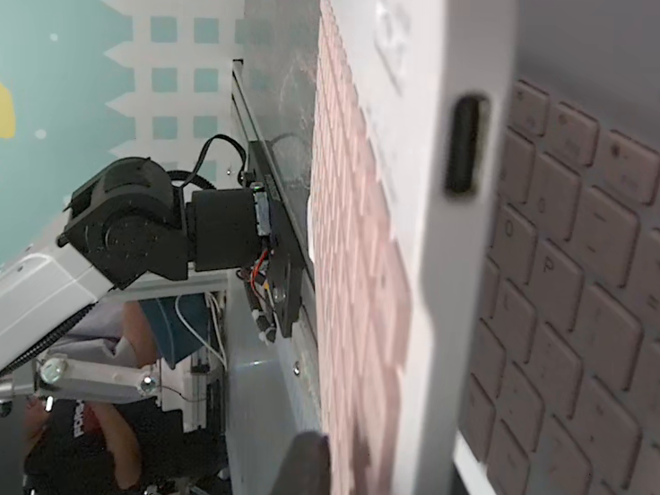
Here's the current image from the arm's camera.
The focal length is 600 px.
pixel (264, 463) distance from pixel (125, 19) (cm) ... 47.9
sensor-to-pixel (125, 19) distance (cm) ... 69.1
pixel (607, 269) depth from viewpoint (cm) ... 12.4
